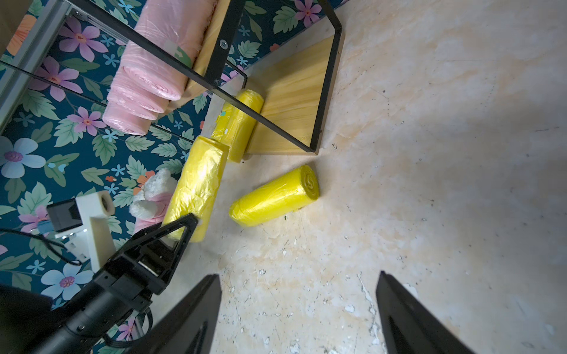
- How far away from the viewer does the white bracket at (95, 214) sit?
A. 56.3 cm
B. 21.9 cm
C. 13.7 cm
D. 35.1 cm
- B
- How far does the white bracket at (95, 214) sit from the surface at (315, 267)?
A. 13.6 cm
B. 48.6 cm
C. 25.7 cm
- C
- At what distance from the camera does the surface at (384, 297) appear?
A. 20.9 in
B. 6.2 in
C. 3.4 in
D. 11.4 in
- C
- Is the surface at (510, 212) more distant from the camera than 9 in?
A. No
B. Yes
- A
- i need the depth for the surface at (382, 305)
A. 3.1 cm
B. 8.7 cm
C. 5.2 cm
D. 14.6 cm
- B
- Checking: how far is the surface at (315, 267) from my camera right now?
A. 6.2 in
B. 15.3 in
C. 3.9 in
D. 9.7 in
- D
